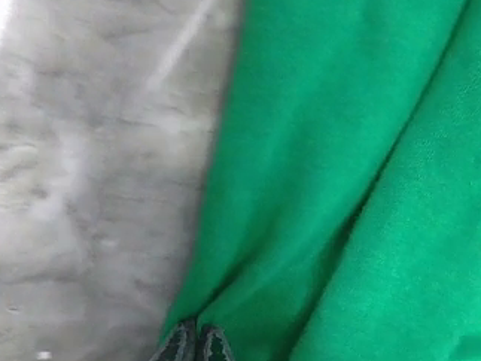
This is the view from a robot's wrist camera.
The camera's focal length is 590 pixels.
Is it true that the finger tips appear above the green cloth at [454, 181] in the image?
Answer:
No.
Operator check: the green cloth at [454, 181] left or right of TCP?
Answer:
Right.
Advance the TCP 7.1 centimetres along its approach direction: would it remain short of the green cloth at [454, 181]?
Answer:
No.
